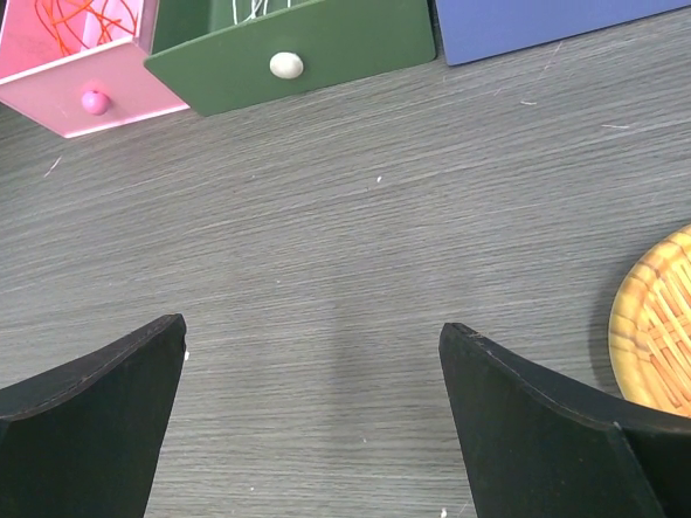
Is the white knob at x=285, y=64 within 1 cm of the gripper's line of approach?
no
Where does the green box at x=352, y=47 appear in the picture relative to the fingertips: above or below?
In the picture, the green box at x=352, y=47 is above the fingertips.
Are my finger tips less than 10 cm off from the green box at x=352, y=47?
no
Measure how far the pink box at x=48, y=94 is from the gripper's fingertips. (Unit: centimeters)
Looks like 33.2 cm.
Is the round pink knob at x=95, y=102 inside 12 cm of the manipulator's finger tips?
no
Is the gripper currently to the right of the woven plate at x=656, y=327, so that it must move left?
no
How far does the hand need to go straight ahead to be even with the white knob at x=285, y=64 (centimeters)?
The white knob at x=285, y=64: 20.6 cm.
